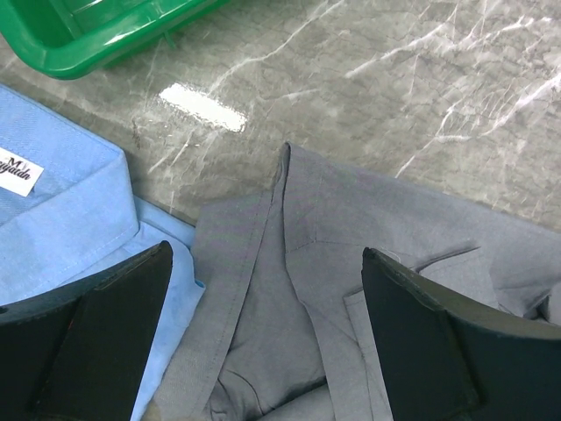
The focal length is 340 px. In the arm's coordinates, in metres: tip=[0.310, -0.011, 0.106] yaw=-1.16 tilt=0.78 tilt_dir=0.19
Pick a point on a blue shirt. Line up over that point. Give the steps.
Blue shirt: at (81, 223)
Going straight down, the gripper lands at: (245, 222)
Offset right in the picture ≈ -0.096 m
Offset up in the picture ≈ 0.006 m
Picture right, in the arm's axes = (cos(yaw), sin(yaw)) = (cos(-1.16), sin(-1.16)) = (0.399, -0.917)
Picture up, in the arm's axes = (-sin(yaw), cos(yaw)) = (0.917, 0.399)
Move = offset right * picture right + offset up * picture up = -0.096 * (0.399, -0.917) + 0.006 * (0.917, 0.399) = (-0.033, 0.090) m
Goal = tip + move = (0.310, -0.011) + (-0.033, 0.090) = (0.277, 0.079) m
Distance to move = sqrt((-0.033)^2 + 0.090^2) = 0.096 m
Lined up before the move (within 0.02 m)? 0.096 >= 0.02, so no
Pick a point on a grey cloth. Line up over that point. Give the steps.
Grey cloth: at (279, 337)
Going straight down, the gripper lands at: (245, 222)
Offset right in the picture ≈ 0.026 m
Offset up in the picture ≈ -0.090 m
Picture right, in the arm's axes = (cos(yaw), sin(yaw)) = (cos(-1.16), sin(-1.16)) = (0.399, -0.917)
Picture up, in the arm's axes = (-sin(yaw), cos(yaw)) = (0.917, 0.399)
Move = offset right * picture right + offset up * picture up = 0.026 * (0.399, -0.917) + (-0.090) * (0.917, 0.399) = (-0.072, -0.060) m
Goal = tip + move = (0.310, -0.011) + (-0.072, -0.060) = (0.238, -0.071) m
Distance to move = sqrt((-0.072)^2 + (-0.060)^2) = 0.094 m
Lined up before the move (within 0.02 m)? 0.094 >= 0.02, so no
